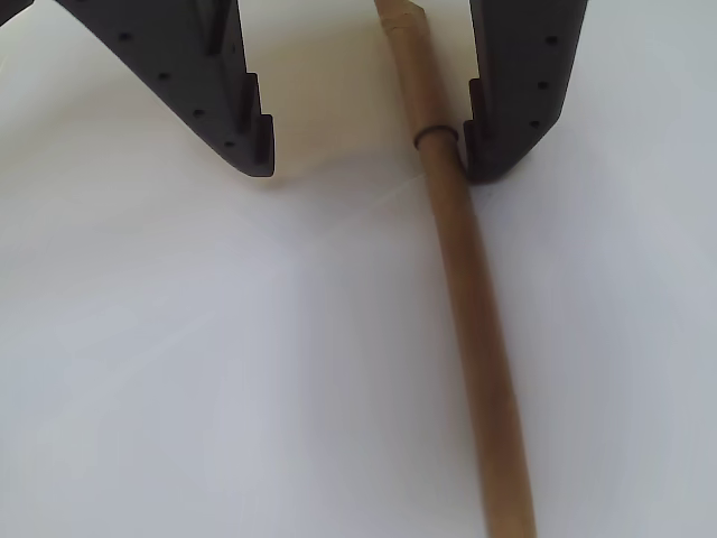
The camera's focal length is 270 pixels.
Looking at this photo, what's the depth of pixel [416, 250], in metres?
Approx. 0.102 metres
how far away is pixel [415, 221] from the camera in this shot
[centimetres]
Approx. 10.4 centimetres
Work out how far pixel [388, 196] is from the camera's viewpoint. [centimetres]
Approx. 10.6 centimetres
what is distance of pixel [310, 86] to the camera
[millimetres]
Approx. 117 millimetres
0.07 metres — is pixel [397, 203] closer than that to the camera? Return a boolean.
False
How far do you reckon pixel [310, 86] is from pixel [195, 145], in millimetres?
Approx. 56 millimetres
